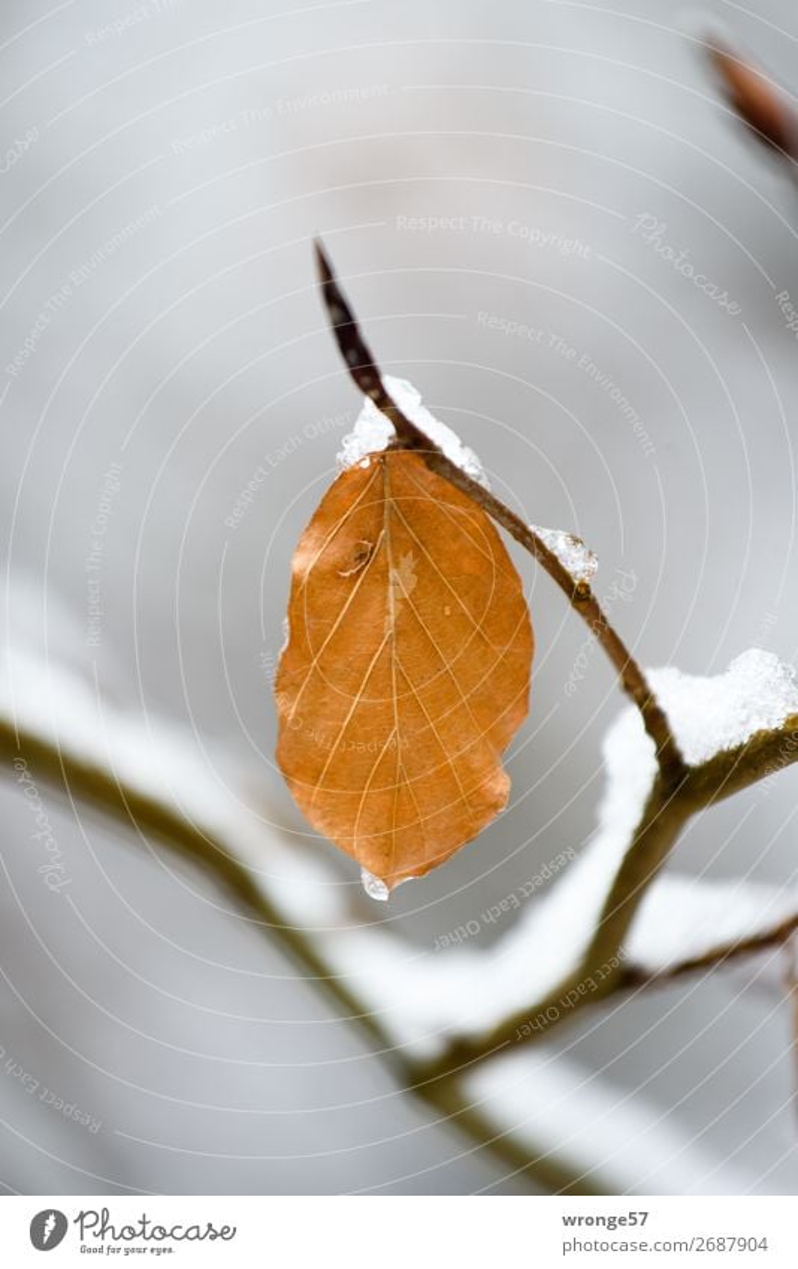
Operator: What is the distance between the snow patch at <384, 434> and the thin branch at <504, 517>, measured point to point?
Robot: 0.8 in.
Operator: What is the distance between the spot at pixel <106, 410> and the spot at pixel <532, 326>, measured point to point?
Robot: 3.0 in.
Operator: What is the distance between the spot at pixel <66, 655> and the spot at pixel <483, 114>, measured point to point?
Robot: 4.7 in.
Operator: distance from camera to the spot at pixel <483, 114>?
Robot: 9.2 in.
